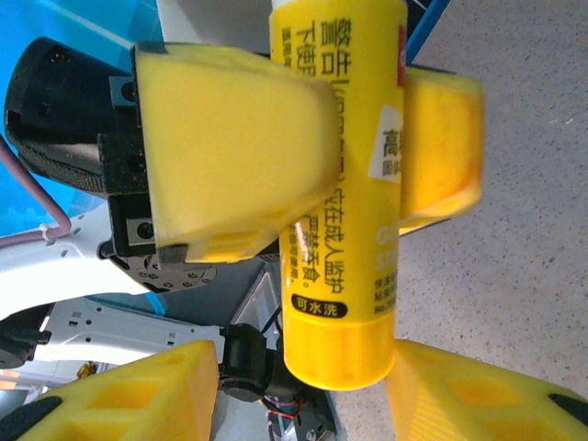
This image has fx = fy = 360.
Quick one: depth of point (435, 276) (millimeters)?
Roughly 395 mm
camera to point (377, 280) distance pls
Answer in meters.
Roughly 0.068 m
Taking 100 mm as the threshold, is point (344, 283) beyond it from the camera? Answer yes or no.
No
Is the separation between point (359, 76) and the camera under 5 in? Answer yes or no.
Yes
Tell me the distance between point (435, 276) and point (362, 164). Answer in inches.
Roughly 14.5 in
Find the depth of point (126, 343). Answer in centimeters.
Roughly 40.7 cm
